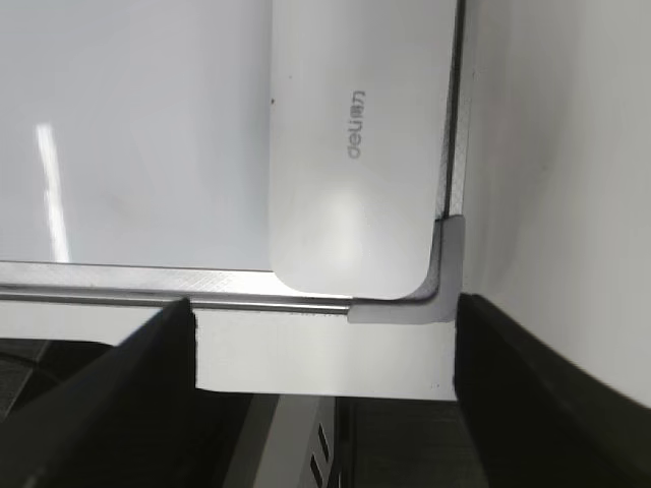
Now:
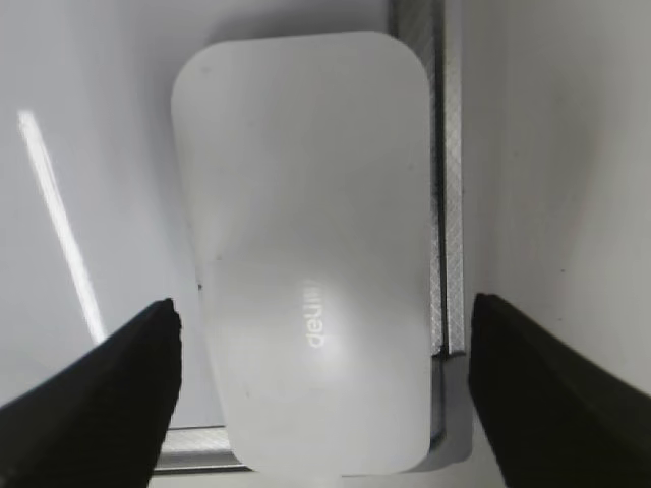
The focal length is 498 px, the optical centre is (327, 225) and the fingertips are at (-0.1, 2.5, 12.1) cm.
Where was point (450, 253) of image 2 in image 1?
[459, 129]
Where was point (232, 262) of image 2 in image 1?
[300, 80]
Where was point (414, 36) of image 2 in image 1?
out of view
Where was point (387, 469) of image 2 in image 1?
[389, 295]
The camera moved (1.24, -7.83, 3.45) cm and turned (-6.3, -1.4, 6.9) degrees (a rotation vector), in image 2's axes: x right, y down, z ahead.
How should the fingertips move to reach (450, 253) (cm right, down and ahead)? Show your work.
Same point in image 1: (459, 129)
Lens distortion: small
With the camera's turn undone = (459, 129) rotated by (6.3, 1.4, -6.9) degrees = (460, 53)
Disparity in y = 53 - 253 = -200 px
Pixels from centre = 53 - 225 = -172 px
Depth = (focal length · move down - pixels from centre · move ahead) / disparity = (498 · (-7.83) - (-172) · 3.45) / (-200) = (-3899.34 - (-593.4)) / (-200) = -3305.94 / (-200) = 16.5 cm
Right of the camera = (x - centre x) · depth / focal length = (450 - 327) · 16.5 / 498 = 4.1 cm
Down from the camera = (y - centre y) · depth / focal length = (253 - 225) · 16.5 / 498 = 0.9 cm
From the fingertips = (right, down, depth) - fingertips = (4.1, 0.9, 16.5) - (-0.1, 2.5, 12.1) = (4.2, -1.6, 4.4) cm
Is that point where the fingertips would close? no
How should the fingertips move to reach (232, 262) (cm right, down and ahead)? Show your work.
Same point in image 1: (300, 80)
Lens distortion: small
With the camera's turn undone = (300, 80) rotated by (6.3, 1.4, -6.9) degrees = (290, 23)
Disparity in y = 23 - 262 = -239 px
Pixels from centre = 23 - 225 = -202 px
Depth = (focal length · move down - pixels from centre · move ahead) / disparity = (498 · (-7.83) - (-202) · 3.45) / (-239) = (-3899.34 - (-696.9)) / (-239) = -3202.44 / (-239) = 13.4 cm
Right of the camera = (x - centre x) · depth / focal length = (232 - 327) · 13.4 / 498 = -2.6 cm
Down from the camera = (y - centre y) · depth / focal length = (262 - 225) · 13.4 / 498 = 1.0 cm
From the fingertips = (right, down, depth) - fingertips = (-2.6, 1.0, 13.4) - (-0.1, 2.5, 12.1) = (-2.5, -1.5, 1.3) cm
Is that point where the fingertips would close? no
